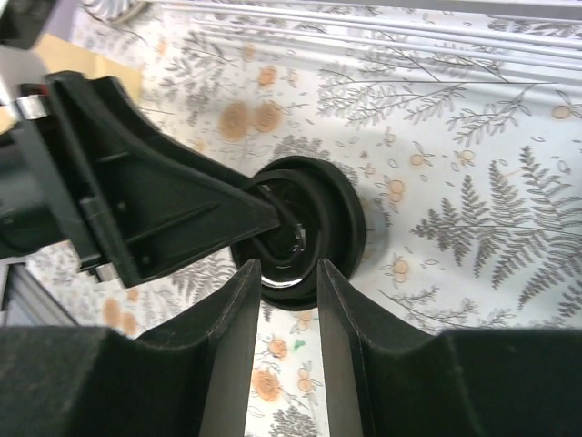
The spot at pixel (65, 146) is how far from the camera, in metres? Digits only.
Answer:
0.16
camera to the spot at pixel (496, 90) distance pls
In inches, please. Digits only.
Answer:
9
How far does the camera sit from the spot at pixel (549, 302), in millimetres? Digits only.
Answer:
217
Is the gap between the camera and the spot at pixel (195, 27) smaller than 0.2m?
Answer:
no
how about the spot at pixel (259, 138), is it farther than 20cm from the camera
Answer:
yes
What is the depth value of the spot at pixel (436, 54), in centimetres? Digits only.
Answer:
26
